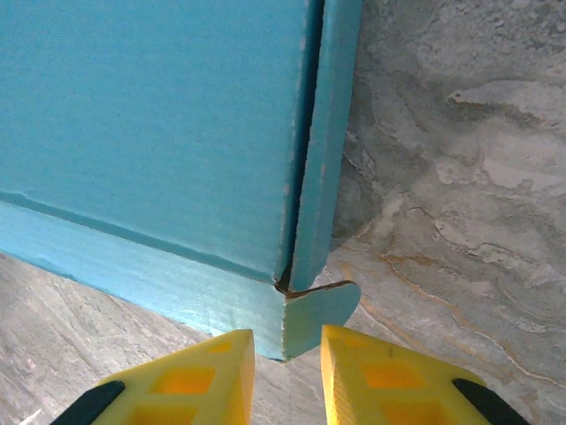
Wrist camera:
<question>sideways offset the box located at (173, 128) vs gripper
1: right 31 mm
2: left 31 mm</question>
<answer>2: left 31 mm</answer>
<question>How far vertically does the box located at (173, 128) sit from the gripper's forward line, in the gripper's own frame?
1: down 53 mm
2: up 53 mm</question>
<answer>2: up 53 mm</answer>
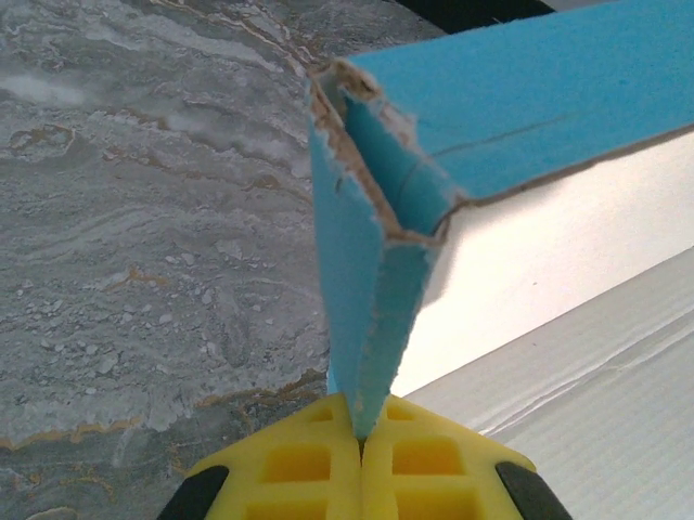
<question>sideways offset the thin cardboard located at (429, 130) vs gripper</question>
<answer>Right 9 mm.</answer>
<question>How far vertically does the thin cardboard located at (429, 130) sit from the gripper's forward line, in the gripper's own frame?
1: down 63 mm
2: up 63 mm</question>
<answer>2: up 63 mm</answer>
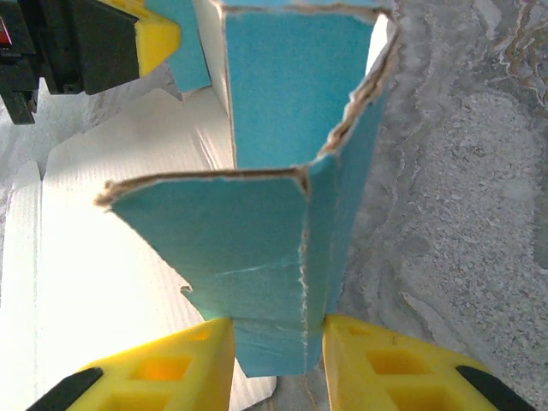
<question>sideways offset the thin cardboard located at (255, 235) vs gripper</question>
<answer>Left 5 mm.</answer>
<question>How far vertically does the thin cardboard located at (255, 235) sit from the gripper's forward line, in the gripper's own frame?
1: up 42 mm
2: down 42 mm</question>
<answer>1: up 42 mm</answer>
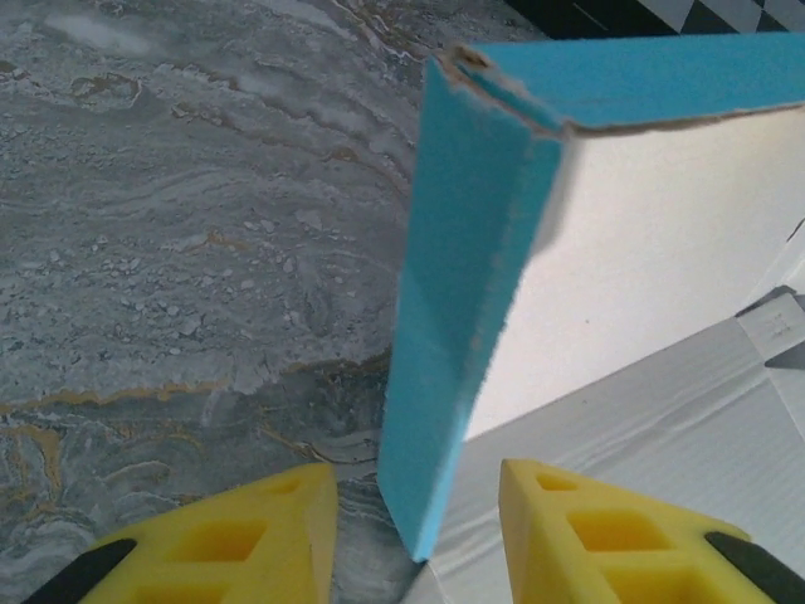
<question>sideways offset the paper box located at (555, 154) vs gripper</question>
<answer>Right 17 mm.</answer>
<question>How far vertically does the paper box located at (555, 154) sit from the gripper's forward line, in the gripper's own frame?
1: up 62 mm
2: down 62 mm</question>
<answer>1: up 62 mm</answer>
